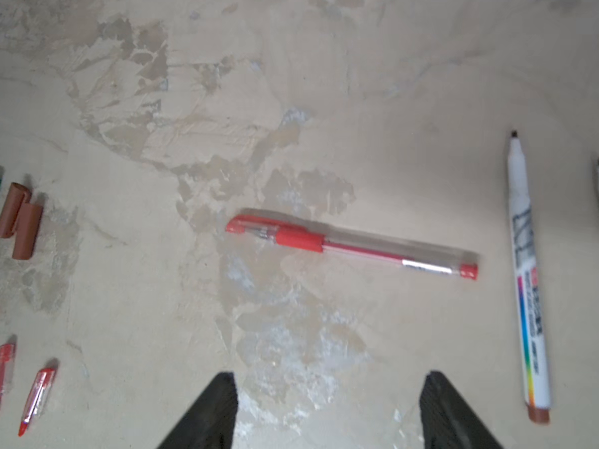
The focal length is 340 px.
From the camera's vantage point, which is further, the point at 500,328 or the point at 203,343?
the point at 203,343

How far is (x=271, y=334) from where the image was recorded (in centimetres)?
21.7

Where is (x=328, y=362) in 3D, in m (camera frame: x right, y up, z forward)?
(0.018, -0.075, 0.202)

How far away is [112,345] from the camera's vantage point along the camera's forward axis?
26.0cm

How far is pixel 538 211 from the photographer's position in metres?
0.168

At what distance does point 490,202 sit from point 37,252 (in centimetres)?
33.8

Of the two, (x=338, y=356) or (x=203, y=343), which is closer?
(x=338, y=356)

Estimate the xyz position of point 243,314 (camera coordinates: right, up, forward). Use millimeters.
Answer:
(-35, -53, 225)

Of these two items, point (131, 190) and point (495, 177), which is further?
point (131, 190)

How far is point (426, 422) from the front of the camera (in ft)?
0.310

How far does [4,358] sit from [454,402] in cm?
34.0

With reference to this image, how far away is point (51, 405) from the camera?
0.276 m

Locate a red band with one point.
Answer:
(348, 245)

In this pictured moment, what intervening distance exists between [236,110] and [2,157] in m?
0.234

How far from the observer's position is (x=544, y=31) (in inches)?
6.76

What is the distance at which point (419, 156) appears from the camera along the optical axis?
192 mm

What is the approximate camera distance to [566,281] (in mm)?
162

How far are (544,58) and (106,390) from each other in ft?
1.127
